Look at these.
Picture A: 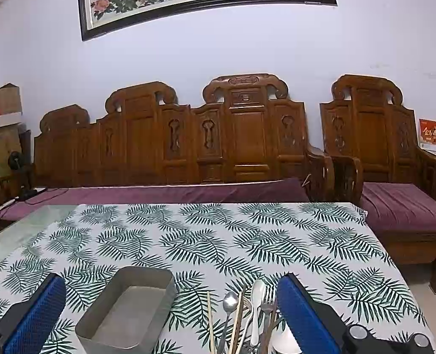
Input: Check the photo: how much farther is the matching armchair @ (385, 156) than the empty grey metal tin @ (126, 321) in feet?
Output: 3.3
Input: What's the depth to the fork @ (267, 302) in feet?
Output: 1.5
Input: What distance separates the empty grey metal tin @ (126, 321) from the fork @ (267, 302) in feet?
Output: 0.9
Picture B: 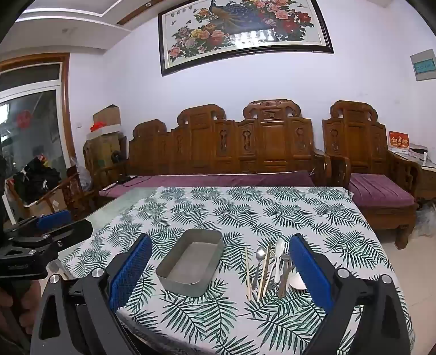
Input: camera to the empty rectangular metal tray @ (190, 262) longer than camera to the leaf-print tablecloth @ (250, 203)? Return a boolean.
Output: False
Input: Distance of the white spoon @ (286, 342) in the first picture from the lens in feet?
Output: 1.2
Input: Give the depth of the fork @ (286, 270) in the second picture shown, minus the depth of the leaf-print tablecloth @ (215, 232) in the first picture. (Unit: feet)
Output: -1.2
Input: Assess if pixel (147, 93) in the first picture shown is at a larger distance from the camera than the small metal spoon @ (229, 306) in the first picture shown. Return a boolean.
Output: True
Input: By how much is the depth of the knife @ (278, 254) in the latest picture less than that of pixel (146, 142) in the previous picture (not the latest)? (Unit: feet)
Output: 4.1
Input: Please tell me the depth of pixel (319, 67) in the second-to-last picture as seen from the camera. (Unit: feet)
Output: 4.8
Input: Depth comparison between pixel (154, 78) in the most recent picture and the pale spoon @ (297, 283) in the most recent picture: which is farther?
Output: pixel (154, 78) in the most recent picture
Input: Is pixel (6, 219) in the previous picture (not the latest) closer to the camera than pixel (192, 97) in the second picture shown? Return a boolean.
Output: True
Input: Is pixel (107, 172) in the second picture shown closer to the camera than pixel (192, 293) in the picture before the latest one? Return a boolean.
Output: False
